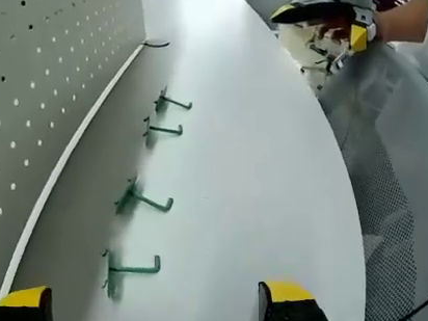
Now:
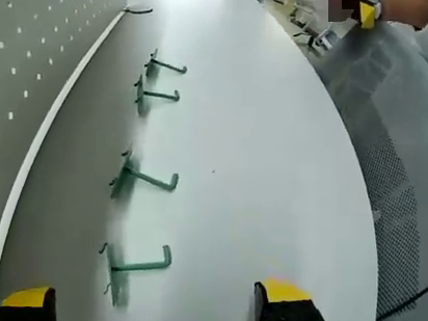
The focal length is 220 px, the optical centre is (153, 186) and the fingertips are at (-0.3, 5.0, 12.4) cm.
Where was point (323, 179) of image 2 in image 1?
[312, 204]
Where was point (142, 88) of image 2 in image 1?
[149, 124]
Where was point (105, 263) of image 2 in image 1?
[105, 264]
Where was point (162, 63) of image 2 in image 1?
[170, 100]
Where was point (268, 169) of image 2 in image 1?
[258, 195]
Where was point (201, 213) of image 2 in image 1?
[190, 231]
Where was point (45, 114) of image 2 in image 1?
[63, 149]
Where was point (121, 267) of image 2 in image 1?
[118, 269]
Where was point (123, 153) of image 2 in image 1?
[128, 179]
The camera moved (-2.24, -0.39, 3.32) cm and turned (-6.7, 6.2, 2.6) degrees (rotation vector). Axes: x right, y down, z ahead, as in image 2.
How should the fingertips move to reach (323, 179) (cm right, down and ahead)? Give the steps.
In image 1: (312, 204)
Lens distortion: too large to triangulate
Depth ≈ 16.7 cm
Right of the camera ≈ 16.6 cm
Down from the camera ≈ -0.7 cm
From the fingertips = (right, down, depth) − fingertips = (16.6, -0.7, 16.7) − (-0.3, 5.0, 12.4) = (16.9, -5.7, 4.3) cm
Between the fingers? no
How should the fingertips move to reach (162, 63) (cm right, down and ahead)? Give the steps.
In image 1: (170, 100)
Lens distortion: large, but it has little effect on this depth
Corrected for the turn = (170, 100) rotated by (6.7, -6.2, -2.6) degrees = (142, 69)
Parallax in x = 142 − 162 = -20 px
Pixels from centre = 142 − 153 = -11 px
Depth = (focal length × move right − pixels from centre × move ahead) / parallax = (220 × (-2.24) − (-11) × 3.32) / (-20) = (-492.8 − (-36.52)) / (-20) = -456.28 / (-20) = 22.8 cm
Right of the camera ≈ 1.1 cm
Down from the camera ≈ -14.2 cm
From the fingertips = (right, down, depth) − fingertips = (1.1, -14.2, 22.8) − (-0.3, 5.0, 12.4) = (1.4, -19.2, 10.4) cm
Between the fingers? no
